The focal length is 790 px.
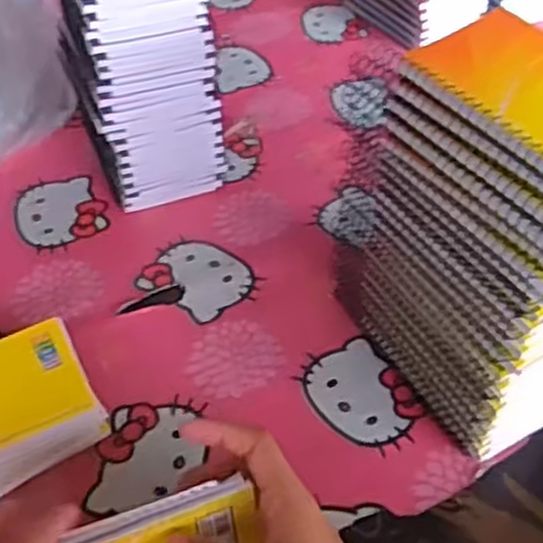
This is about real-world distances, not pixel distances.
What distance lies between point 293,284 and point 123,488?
198 millimetres

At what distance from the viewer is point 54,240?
2.155 ft

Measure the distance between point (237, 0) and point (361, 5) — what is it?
15.5 centimetres

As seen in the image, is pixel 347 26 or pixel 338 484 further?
pixel 347 26

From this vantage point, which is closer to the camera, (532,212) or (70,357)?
(532,212)

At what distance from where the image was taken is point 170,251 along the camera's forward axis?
25.54 inches

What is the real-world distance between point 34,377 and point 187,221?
8.13 inches

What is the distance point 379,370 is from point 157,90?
26.9 centimetres

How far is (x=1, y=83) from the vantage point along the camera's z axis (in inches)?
26.99

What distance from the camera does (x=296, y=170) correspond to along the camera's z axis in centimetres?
71.5

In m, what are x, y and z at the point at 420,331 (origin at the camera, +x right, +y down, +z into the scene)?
(0.097, 0.038, 0.515)

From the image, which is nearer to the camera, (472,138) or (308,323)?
(472,138)

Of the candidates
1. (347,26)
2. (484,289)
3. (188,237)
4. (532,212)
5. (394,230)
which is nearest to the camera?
(532,212)

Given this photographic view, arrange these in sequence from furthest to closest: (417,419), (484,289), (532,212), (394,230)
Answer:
(417,419) > (394,230) > (484,289) > (532,212)

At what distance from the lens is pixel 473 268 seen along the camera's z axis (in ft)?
1.42

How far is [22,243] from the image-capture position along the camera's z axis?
65.3 cm

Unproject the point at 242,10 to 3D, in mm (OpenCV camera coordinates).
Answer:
(-34, -310, 910)

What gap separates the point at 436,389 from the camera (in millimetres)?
530

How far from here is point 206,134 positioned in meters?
0.66

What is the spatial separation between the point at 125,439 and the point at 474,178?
0.29 meters

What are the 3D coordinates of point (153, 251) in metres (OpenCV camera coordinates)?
(-0.097, -0.017, 0.651)

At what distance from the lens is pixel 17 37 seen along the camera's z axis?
71.3 centimetres

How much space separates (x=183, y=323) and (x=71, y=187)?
0.19 metres
